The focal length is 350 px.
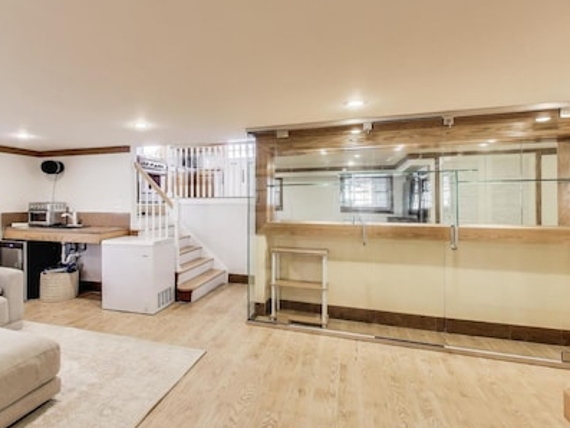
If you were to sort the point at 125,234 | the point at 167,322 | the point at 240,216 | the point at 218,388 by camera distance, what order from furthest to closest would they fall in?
1. the point at 240,216
2. the point at 125,234
3. the point at 167,322
4. the point at 218,388

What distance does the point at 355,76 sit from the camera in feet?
7.49

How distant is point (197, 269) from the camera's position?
5.12 metres

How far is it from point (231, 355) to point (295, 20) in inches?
104

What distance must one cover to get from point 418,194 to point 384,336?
150 centimetres

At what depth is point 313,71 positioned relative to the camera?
84.3 inches

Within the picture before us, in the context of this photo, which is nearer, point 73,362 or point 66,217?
point 73,362

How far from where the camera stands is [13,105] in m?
2.46

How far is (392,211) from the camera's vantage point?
402cm

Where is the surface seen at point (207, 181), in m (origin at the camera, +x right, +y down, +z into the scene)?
(-1.56, -0.64, 6.56)

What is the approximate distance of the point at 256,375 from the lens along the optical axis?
274 centimetres

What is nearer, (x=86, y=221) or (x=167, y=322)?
(x=167, y=322)

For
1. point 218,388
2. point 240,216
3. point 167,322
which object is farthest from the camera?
point 240,216

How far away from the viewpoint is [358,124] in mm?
3676

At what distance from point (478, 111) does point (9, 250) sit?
18.6 ft

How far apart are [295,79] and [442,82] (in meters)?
1.00

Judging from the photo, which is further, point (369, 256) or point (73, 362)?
point (369, 256)

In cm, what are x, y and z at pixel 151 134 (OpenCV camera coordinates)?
(-162, -96, 391)

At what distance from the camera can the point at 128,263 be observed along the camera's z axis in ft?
13.2

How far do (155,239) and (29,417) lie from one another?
8.29 feet

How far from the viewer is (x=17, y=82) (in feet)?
6.52

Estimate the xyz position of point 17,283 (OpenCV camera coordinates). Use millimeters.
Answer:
(-2650, 693, 3049)

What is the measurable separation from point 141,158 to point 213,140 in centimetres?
152
